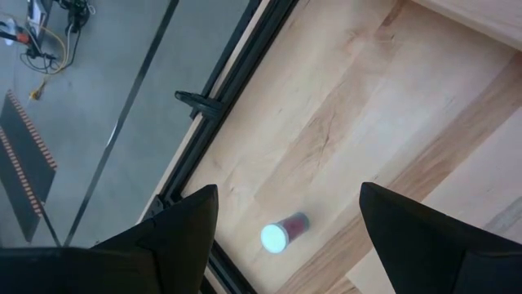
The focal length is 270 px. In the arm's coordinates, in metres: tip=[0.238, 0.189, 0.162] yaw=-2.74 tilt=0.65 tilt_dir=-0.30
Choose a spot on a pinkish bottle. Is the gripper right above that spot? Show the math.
Pinkish bottle: at (280, 233)
Where the gripper would land: (363, 177)
Error right in the picture ≈ -0.061 m
Error up in the picture ≈ -0.049 m
Picture right, in the arm's axes = (cos(yaw), sin(yaw)) = (cos(-2.74), sin(-2.74)) = (-0.920, -0.391)
Picture up, in the arm's axes = (-sin(yaw), cos(yaw)) = (0.391, -0.920)
Move = error right × picture right + error up × picture up = -0.061 × (-0.920, -0.391) + (-0.049) × (0.391, -0.920) = (0.037, 0.069) m
New position = tip + move = (0.238, 0.189) + (0.037, 0.069) = (0.275, 0.258) m
Length of the move = √(0.037² + 0.069²) = 0.078 m
Lined up (within 0.02 m)? 0.078 ≥ 0.02, so no
